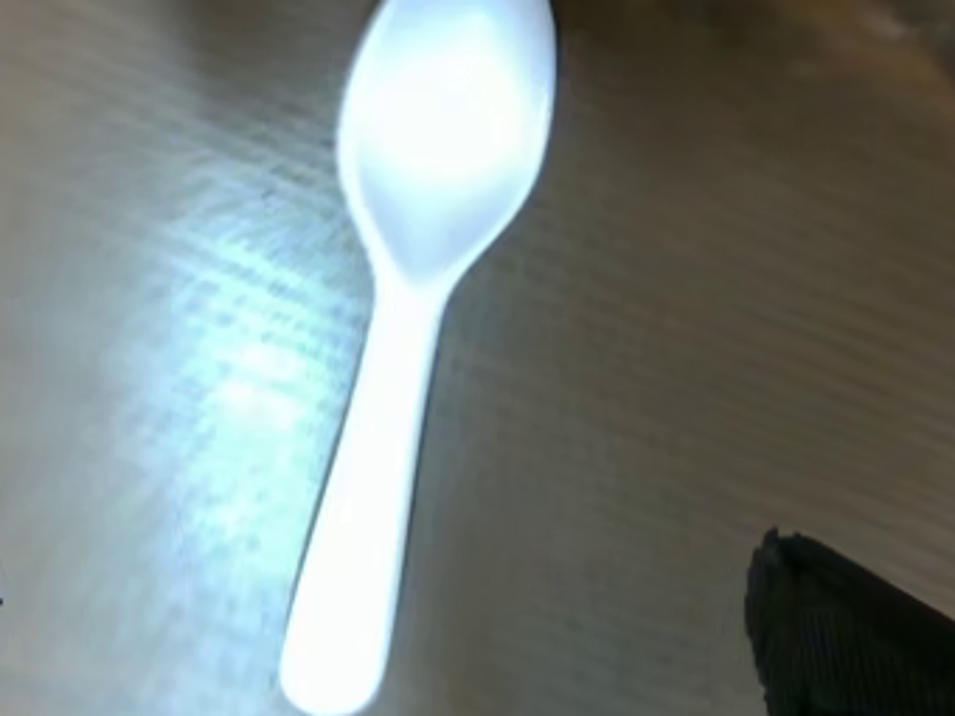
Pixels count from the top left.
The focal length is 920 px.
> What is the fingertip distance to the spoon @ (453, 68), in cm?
8.2
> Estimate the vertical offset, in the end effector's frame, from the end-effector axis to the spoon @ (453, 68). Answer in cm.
3.7 up
